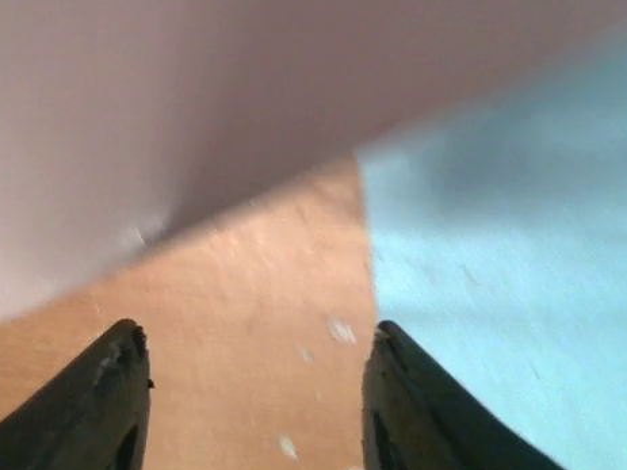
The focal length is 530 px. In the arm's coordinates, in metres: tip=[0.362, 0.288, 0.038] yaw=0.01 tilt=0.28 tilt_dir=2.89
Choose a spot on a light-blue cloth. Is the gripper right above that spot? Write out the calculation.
Light-blue cloth: at (524, 216)
Spot straight below the gripper: (290, 254)
Offset right in the image ~ 0.046 m
Offset up in the image ~ 0.016 m
Image right, in the arm's axes = (cos(yaw), sin(yaw)) = (cos(0.01), sin(0.01)) = (1.000, 0.010)
Image up, in the arm's axes = (-sin(yaw), cos(yaw)) = (-0.010, 1.000)
Move = offset right * image right + offset up * image up = 0.046 * (1.000, 0.010) + 0.016 * (-0.010, 1.000) = (0.046, 0.016) m
Goal = tip + move = (0.362, 0.288) + (0.046, 0.016) = (0.408, 0.304) m
Length of the move = sqrt(0.046**2 + 0.016**2) = 0.049 m
Lined up (within 0.02 m)? 0.049 >= 0.02, so no
